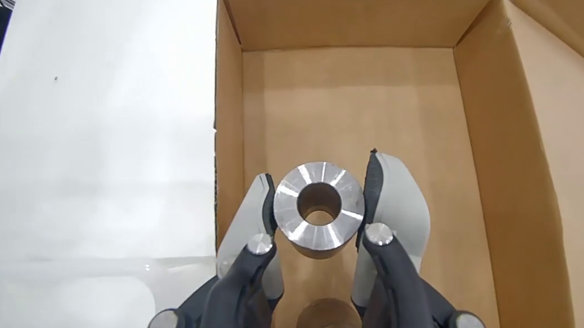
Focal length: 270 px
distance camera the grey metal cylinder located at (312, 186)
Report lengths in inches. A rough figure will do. 4 inches.
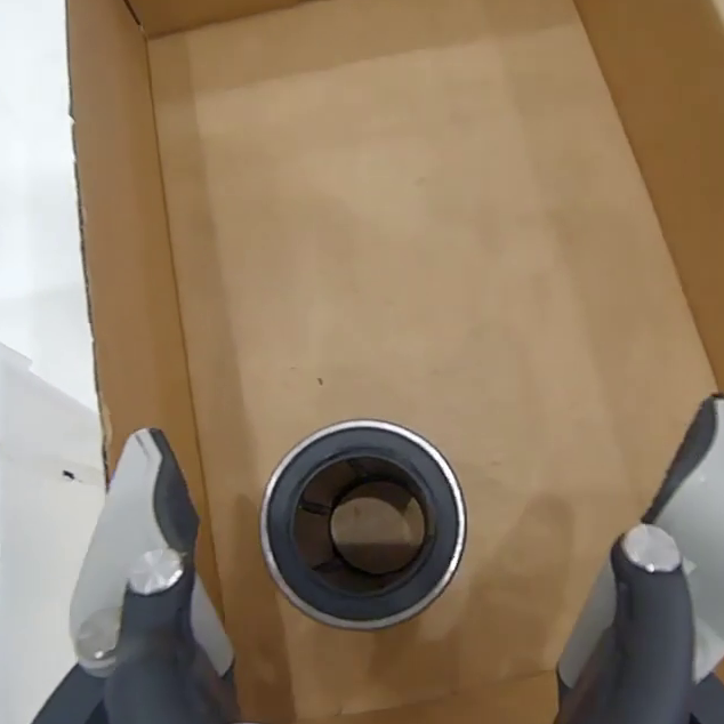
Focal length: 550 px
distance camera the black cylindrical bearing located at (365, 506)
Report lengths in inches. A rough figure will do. 8 inches.
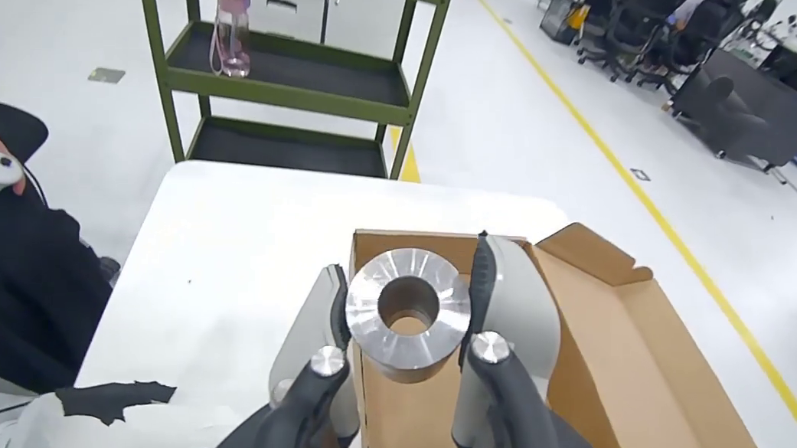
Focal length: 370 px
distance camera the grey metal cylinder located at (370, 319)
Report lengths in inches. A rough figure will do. 4 inches.
